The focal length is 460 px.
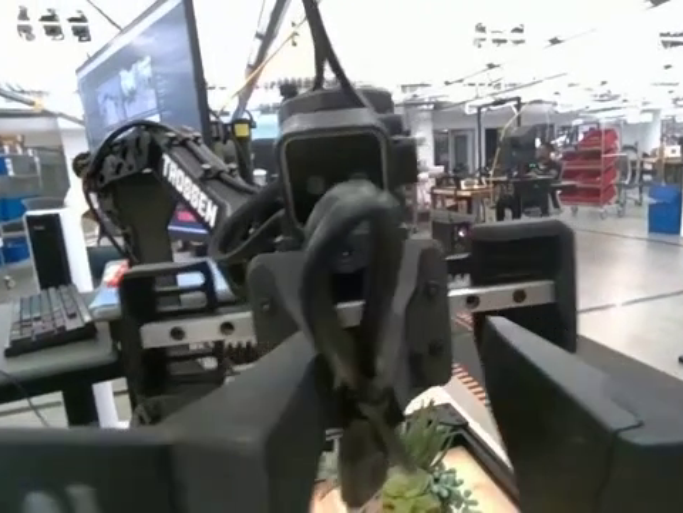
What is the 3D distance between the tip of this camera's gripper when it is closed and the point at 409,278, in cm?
5.7

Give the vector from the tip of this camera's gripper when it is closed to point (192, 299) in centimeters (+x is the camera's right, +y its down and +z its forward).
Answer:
(-8.1, 0.0, 9.5)

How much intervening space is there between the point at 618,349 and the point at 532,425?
10.710 feet

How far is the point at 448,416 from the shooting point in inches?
25.98

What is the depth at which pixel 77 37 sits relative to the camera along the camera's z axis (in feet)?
16.030

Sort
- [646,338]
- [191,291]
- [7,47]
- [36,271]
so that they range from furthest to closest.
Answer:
[7,47] → [646,338] → [36,271] → [191,291]

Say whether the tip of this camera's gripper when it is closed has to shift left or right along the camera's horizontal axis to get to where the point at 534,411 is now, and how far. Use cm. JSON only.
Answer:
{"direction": "right", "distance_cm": 1.7}

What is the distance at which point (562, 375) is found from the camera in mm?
73

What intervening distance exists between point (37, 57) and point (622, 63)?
6.486m

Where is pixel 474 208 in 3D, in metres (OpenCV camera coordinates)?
(1.508, -0.538, 5.135)

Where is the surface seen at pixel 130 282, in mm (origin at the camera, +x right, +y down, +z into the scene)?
(-83, 10, 187)

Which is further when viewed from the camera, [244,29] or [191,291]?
[244,29]

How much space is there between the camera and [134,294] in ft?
0.618

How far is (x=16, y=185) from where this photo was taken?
5.080 meters

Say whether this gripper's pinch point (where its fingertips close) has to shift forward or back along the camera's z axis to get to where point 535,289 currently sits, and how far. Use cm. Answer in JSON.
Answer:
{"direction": "forward", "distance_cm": 8.2}

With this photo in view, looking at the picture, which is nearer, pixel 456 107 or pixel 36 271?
pixel 36 271

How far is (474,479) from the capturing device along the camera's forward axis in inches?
21.88

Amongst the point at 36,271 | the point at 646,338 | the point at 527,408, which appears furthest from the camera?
the point at 646,338

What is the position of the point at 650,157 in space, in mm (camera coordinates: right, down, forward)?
(3825, -1223, 5453)

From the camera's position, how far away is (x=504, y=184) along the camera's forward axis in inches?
190.35

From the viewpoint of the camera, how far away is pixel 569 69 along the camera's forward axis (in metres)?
5.317

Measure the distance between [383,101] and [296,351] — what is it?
18.4cm

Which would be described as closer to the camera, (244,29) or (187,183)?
(187,183)

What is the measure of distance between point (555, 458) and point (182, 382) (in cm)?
17.0

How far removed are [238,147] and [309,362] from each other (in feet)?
4.453

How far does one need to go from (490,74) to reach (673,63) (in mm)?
2264

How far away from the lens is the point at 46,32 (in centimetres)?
478.6
